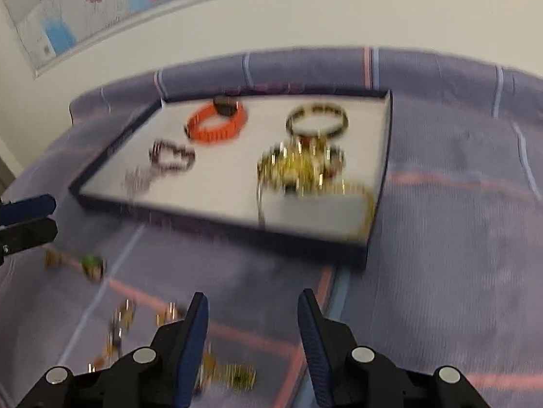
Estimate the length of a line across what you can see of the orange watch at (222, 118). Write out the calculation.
Real size: about 6.7 cm
Opposite edges: (192, 141), (242, 104)
Apparent size = sqrt((242 - 192)^2 + (141 - 104)^2) = 62 px
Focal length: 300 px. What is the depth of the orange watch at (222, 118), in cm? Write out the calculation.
Depth = focal length * real size / apparent size = 300 * 6.7 / 62 = 32.4 cm
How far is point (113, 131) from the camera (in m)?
0.41
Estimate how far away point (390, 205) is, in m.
0.20
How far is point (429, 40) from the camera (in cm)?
25.4
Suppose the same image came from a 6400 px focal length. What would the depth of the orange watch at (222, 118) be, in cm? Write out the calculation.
Depth = focal length * real size / apparent size = 6400 * 6.7 / 62 = 691.6 cm
